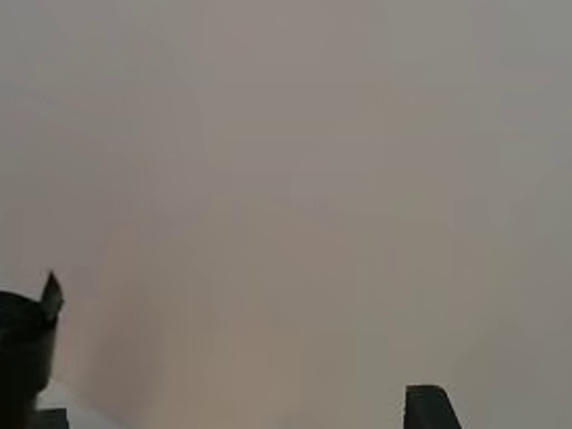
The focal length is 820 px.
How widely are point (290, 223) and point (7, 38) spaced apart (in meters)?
0.194

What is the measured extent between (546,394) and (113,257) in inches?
9.42

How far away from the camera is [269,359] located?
1.446 feet

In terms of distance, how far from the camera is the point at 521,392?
0.378 meters

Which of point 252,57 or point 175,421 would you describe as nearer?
point 252,57

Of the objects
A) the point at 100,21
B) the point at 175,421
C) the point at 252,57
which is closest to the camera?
the point at 252,57

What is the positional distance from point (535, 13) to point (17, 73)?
282mm

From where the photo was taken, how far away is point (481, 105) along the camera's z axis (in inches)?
13.27

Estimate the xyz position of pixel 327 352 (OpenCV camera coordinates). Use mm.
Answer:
(20, 69, 421)

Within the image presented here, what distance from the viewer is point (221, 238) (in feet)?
1.397

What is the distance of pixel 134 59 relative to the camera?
40.9 centimetres

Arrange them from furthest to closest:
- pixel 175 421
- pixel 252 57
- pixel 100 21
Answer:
pixel 175 421 → pixel 100 21 → pixel 252 57

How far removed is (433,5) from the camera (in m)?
0.330

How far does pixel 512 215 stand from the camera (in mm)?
349

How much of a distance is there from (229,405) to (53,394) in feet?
0.433

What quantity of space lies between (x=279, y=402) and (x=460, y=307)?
124 millimetres

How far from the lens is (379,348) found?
1.330 feet

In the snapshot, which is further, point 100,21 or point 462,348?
point 100,21

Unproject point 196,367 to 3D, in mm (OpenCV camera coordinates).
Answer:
(-51, 86, 468)

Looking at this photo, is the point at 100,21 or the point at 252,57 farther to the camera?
the point at 100,21

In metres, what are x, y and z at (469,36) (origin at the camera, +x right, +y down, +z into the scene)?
(0.072, -0.071, 0.328)

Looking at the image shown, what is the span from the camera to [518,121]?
332mm

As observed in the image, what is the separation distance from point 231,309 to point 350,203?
0.326 feet
